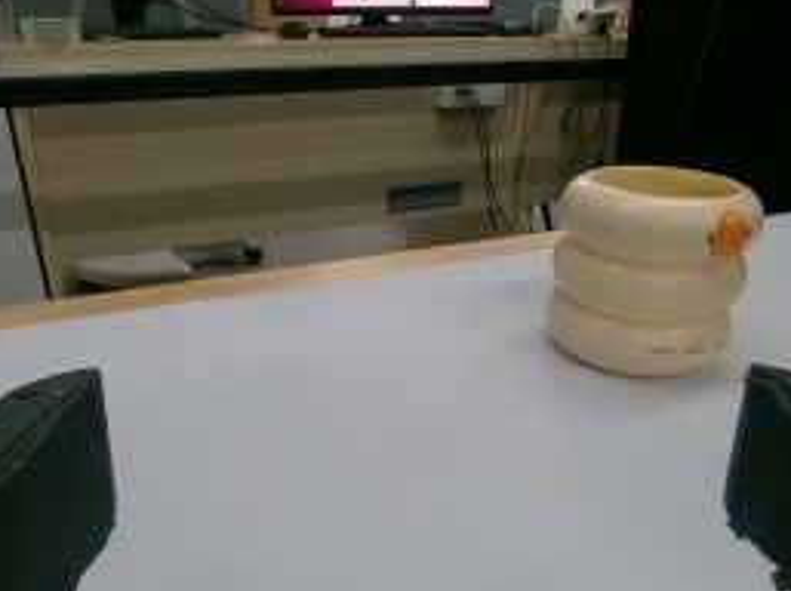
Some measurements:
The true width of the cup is 99 millimetres.
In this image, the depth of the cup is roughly 341 millimetres.
